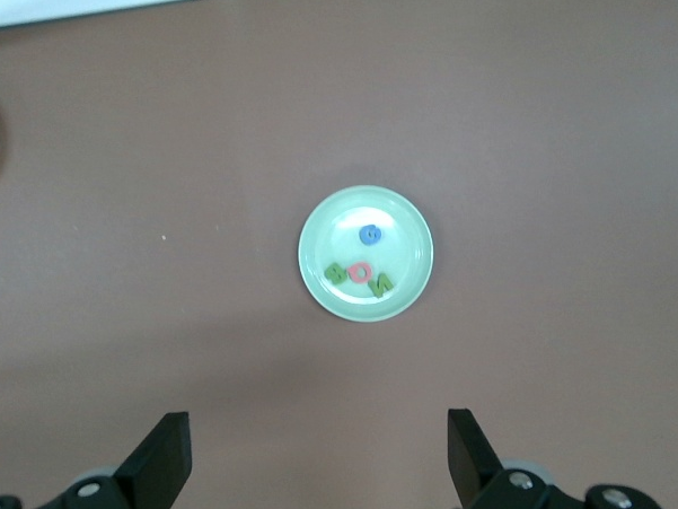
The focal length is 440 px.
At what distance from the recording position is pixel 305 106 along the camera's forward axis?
65.6cm

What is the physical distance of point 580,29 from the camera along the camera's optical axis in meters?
0.650

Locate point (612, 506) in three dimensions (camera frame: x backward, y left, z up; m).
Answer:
(-0.090, -0.058, -0.054)

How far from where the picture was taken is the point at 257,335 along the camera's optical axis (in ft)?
2.197

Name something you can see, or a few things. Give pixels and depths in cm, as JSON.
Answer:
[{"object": "green plate", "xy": [404, 230], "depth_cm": 66.1}]

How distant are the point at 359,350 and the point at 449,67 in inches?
17.71

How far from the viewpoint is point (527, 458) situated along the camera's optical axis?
674mm

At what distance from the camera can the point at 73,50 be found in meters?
0.654

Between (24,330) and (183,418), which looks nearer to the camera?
(183,418)

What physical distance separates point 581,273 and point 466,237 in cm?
18.9

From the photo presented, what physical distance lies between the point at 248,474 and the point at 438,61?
27.45 inches

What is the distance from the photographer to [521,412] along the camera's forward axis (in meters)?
0.672

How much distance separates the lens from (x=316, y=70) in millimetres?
654

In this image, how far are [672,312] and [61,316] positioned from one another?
94.7cm

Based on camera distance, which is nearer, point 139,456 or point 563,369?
point 139,456

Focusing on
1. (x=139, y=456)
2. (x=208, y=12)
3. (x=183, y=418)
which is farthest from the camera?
(x=208, y=12)

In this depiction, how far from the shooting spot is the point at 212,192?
0.662 m

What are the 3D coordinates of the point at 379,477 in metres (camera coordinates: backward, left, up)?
(-0.676, -0.064, -0.350)
